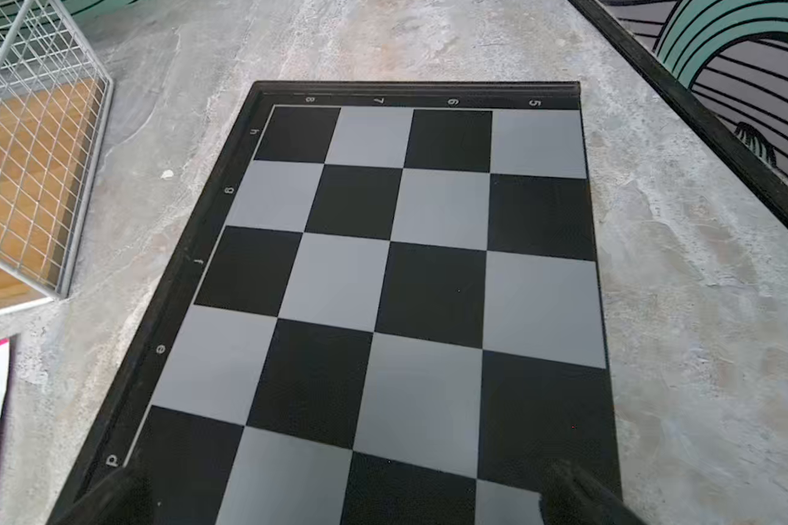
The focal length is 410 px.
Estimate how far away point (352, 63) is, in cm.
30.0
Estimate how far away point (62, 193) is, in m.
0.264
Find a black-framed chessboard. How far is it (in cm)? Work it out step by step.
Position in the image: (362, 376)
Edge pixels: (128, 352), (606, 353)
Apparent size = sqrt((606 - 128)**2 + (353 - 352)**2) = 478 px
Actual size ~ 20.7 cm
Depth = focal length * actual size / apparent size = 410 * 20.7 / 478 = 17.8 cm
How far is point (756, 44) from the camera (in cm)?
24.6
